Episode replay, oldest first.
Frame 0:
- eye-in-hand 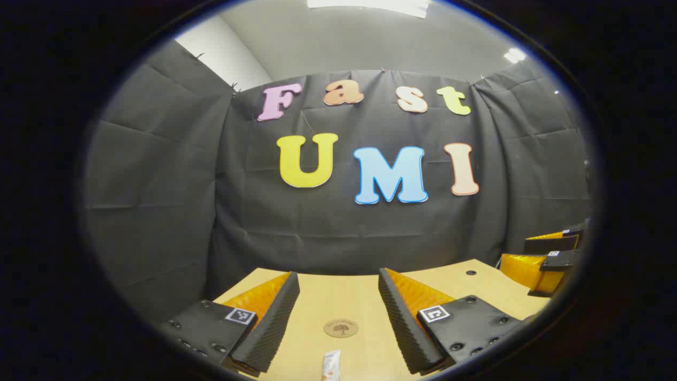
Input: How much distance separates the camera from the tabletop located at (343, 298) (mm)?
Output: 543 mm
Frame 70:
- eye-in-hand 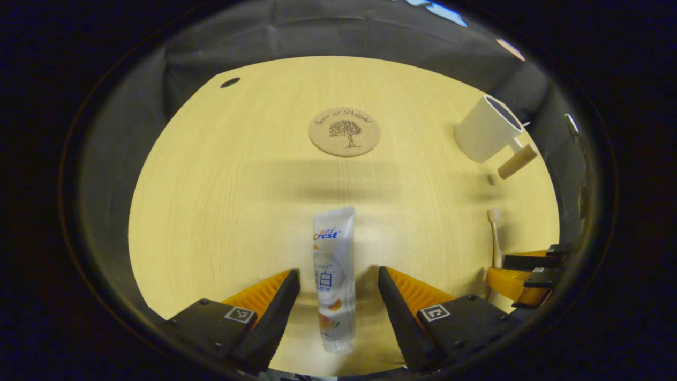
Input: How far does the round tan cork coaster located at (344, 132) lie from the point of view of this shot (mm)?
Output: 236 mm
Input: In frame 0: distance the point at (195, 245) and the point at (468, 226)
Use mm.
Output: 1746 mm
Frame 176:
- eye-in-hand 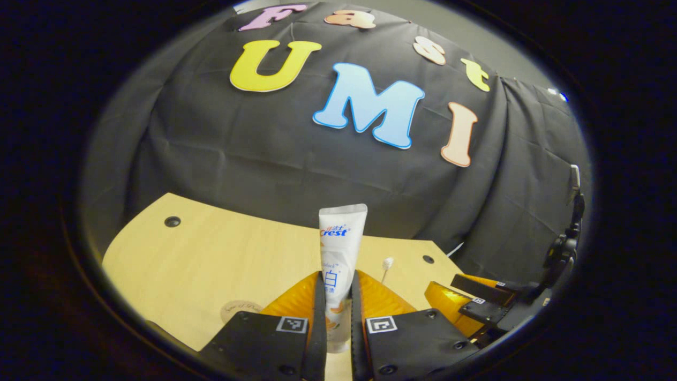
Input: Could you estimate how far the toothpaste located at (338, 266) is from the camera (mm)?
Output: 104 mm
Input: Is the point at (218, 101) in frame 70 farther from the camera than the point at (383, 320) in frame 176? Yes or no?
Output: Yes
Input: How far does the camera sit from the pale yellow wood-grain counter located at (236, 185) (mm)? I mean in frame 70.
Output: 197 mm
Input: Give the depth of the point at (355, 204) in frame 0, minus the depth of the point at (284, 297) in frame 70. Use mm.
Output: 857 mm
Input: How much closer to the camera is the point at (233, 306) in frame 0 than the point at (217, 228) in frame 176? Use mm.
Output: 365 mm
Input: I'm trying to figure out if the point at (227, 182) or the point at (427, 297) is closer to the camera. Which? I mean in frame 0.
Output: The point at (427, 297)
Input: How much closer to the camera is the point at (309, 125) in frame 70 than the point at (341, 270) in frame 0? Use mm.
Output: 656 mm
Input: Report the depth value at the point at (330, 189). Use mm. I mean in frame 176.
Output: 738 mm
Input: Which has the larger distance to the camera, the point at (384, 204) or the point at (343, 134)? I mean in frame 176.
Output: The point at (384, 204)
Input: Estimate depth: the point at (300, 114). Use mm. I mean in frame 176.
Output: 620 mm
